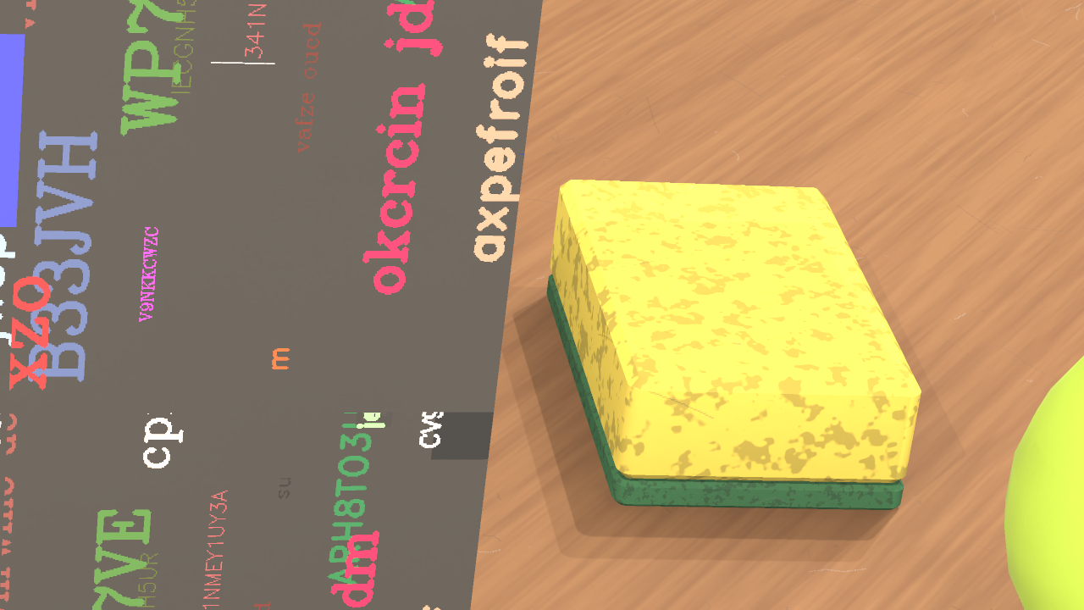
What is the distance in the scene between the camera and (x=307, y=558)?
0.553 m

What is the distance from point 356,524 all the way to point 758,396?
164mm

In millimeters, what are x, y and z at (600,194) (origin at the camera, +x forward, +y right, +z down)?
(767, 13, -25)

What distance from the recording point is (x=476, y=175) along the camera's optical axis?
52.7 cm

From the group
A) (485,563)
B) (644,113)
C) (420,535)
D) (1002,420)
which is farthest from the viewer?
(644,113)

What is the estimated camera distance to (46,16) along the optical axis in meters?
0.500

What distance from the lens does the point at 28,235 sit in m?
0.516

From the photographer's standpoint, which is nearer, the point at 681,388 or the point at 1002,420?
the point at 681,388

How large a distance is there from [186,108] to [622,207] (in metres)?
0.261

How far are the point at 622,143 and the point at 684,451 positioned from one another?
17.8 centimetres

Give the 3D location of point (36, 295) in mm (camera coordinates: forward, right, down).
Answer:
(521, -76, -1)

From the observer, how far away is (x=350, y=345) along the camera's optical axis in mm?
536

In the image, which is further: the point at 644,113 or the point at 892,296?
the point at 644,113

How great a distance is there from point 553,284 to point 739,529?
0.099 m

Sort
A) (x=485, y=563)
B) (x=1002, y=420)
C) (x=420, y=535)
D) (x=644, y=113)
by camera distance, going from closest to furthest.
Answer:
(x=420, y=535) < (x=485, y=563) < (x=1002, y=420) < (x=644, y=113)

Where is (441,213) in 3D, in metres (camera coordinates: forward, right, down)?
(0.529, -0.015, -0.014)

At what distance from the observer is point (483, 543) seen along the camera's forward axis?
687 mm

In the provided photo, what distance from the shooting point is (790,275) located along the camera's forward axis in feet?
2.433

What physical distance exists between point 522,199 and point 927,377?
4.56 inches

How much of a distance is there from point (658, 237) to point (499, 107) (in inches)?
9.13

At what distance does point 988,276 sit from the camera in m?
0.820

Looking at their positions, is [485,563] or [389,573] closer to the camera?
[389,573]

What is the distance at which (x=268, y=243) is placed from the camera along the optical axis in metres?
0.525
